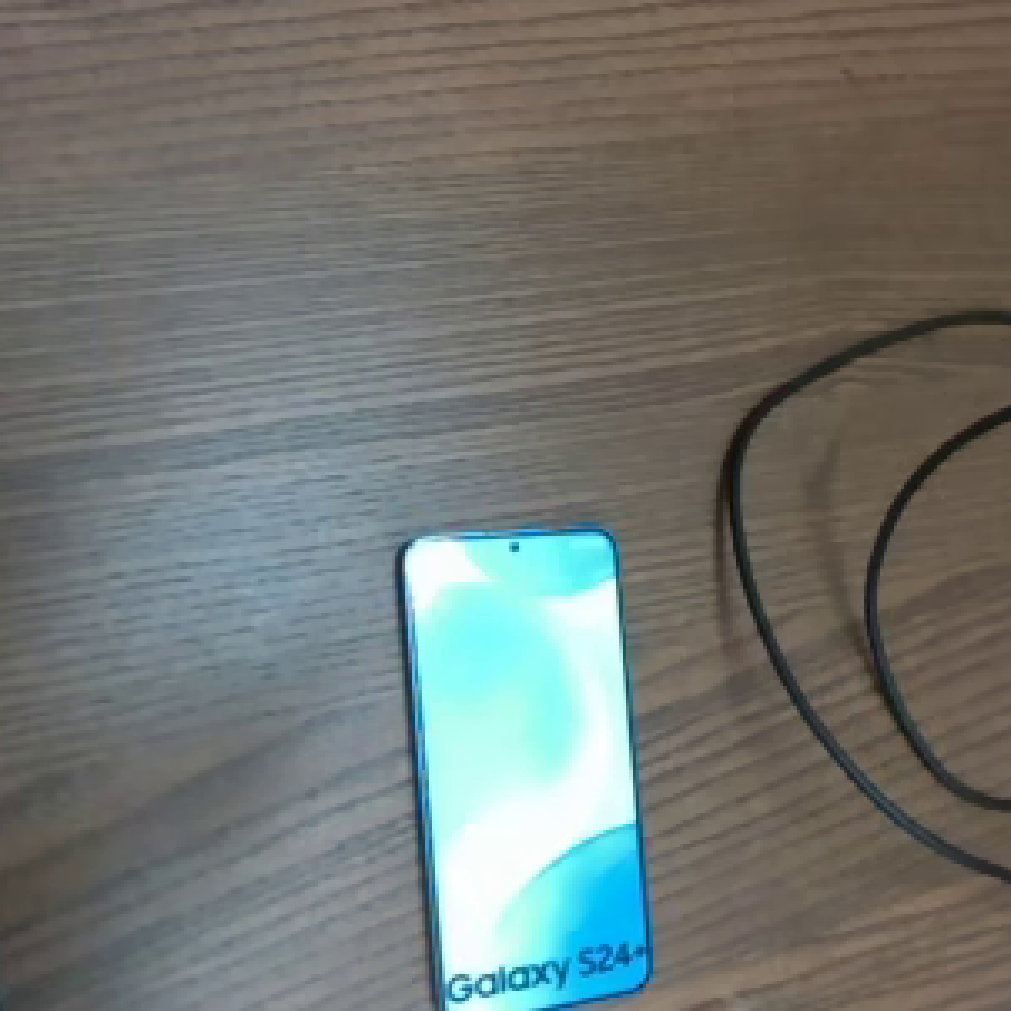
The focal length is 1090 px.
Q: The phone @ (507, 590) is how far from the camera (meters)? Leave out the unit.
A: 0.36
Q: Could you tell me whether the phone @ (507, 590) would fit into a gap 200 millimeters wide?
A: yes
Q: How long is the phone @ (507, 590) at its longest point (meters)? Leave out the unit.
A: 0.16
